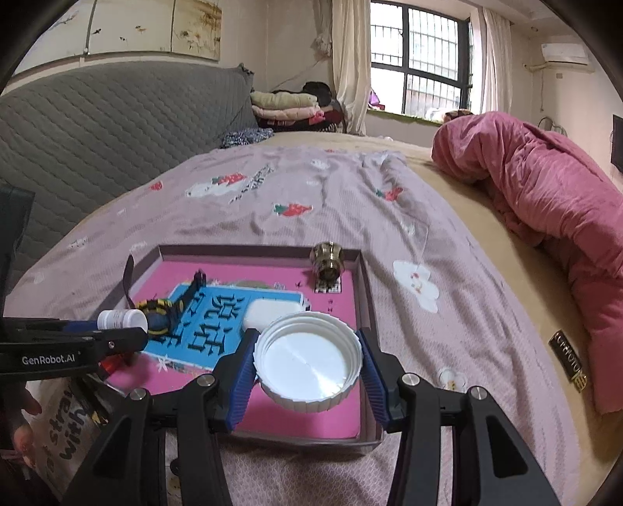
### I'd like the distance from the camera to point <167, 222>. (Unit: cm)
42.5

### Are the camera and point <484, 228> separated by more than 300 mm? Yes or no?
yes

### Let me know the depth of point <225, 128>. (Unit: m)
1.174

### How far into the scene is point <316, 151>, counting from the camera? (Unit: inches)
31.3

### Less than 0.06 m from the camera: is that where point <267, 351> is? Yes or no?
no

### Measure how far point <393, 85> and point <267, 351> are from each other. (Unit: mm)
3658

